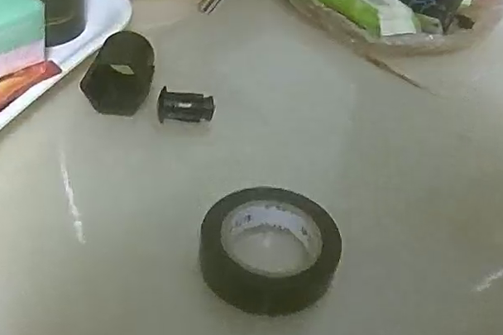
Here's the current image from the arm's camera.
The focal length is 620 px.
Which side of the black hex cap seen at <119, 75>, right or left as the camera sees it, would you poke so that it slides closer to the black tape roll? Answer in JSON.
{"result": "left"}
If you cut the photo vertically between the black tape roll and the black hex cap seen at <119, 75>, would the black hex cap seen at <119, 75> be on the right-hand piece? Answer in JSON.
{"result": "no"}
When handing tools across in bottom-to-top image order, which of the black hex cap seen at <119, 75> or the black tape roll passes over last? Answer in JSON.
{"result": "the black hex cap"}
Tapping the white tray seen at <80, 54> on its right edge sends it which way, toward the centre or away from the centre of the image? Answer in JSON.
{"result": "away from the centre"}
